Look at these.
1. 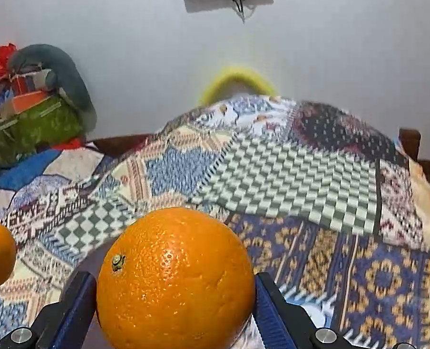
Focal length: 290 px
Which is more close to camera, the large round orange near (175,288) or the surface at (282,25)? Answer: The large round orange near (175,288) is nearer the lens.
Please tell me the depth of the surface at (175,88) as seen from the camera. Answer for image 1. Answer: 1.50 m, roughly.
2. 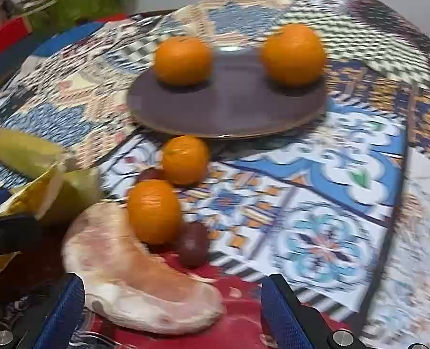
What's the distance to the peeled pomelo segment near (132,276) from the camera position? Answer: The peeled pomelo segment near (132,276) sits about 0.13 m away.
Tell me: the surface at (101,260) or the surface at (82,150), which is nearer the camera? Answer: The surface at (101,260) is closer to the camera.
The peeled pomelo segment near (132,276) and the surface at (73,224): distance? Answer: It comes to 0.06 m.
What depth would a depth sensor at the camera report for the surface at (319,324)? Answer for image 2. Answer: I'd say 0.08 m.
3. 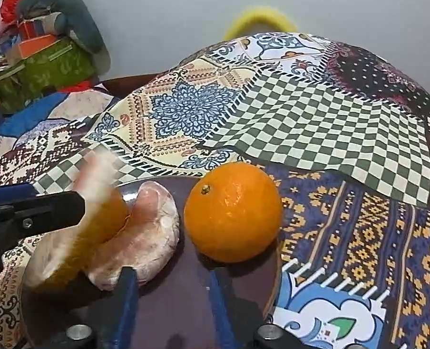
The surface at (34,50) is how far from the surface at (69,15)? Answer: ~0.27 m
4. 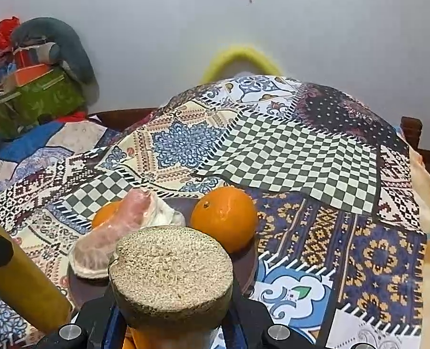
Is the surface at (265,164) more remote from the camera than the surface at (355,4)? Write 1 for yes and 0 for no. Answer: 0
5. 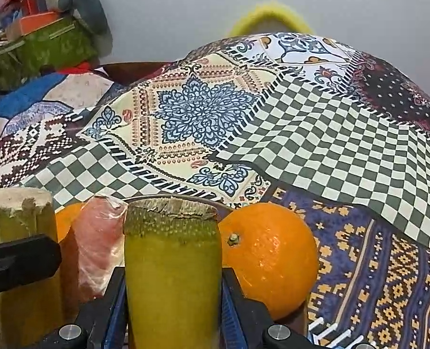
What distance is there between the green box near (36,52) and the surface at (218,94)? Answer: Estimated: 1.24 m.
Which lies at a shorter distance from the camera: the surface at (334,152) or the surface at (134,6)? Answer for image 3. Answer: That's the surface at (334,152).
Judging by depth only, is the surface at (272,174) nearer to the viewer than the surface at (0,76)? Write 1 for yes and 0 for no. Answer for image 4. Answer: 1
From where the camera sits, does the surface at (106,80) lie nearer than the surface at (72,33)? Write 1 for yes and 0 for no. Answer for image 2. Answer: 1
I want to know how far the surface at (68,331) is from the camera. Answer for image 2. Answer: About 0.08 m from the camera.
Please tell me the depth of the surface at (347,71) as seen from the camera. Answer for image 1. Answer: I'd say 1.24 m.
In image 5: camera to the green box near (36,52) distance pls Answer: The camera is 1.14 m from the green box near (36,52).
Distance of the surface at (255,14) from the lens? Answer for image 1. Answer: Estimated at 1.21 m.
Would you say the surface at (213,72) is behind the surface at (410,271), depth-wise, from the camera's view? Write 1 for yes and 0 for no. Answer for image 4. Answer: 1
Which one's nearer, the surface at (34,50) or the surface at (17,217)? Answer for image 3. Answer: The surface at (17,217), by the look of it.
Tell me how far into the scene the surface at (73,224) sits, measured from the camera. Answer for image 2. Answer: Roughly 0.16 m.
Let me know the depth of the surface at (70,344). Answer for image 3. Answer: Estimated at 0.06 m.
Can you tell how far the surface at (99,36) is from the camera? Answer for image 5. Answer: Its depth is about 1.44 m.
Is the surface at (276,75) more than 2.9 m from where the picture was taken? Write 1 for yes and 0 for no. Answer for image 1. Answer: 0
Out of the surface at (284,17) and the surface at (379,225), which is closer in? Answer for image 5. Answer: Pretty sure it's the surface at (379,225).
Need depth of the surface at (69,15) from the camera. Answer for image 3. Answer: The surface at (69,15) sits about 1.28 m away.
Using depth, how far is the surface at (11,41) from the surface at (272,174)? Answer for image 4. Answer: Approximately 1.88 m.
